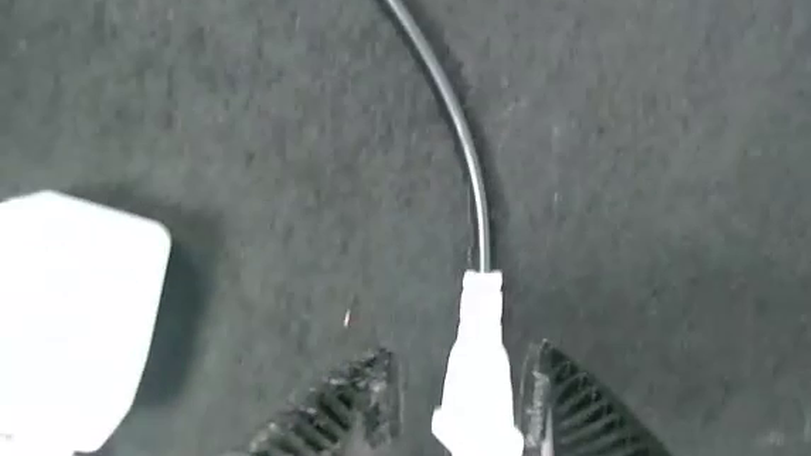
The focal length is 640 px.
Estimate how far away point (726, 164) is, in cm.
13.2
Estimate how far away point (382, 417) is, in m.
0.12
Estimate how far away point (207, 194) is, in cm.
13.6
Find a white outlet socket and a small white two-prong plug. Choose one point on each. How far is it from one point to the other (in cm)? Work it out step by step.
White outlet socket: at (71, 320), depth ≈ 12.6 cm
Small white two-prong plug: at (480, 392), depth ≈ 13.6 cm
Gap in the image plane ≈ 8.2 cm
Depth gap = 13.6 - 12.6 = 1.0 cm
Total distance = √(gap in the image plane² + depth gap²) = √(8.2² + 1.0²) = 8.3 cm
